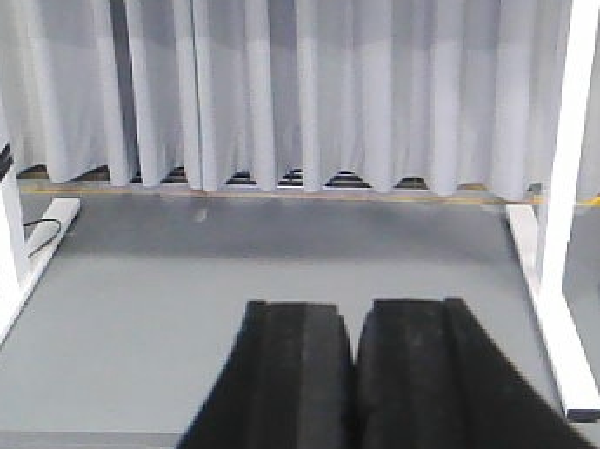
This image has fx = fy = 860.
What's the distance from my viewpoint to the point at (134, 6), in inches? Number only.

74.4

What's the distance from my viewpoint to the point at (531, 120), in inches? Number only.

78.7

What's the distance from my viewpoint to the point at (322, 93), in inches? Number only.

78.2

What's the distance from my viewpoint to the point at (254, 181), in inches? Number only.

84.5

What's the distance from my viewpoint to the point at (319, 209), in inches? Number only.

81.6

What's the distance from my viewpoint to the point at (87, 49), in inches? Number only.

78.7

